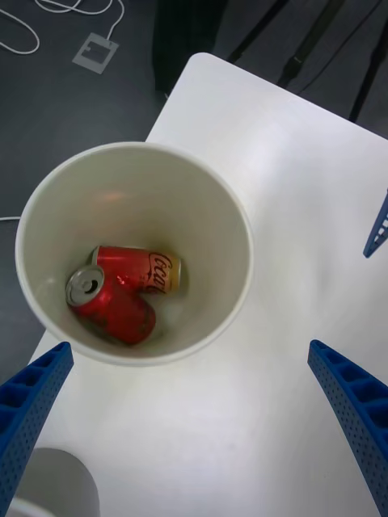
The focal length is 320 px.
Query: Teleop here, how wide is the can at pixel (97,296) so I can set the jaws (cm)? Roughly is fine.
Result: 5
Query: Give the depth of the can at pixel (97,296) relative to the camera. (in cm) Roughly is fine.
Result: 33
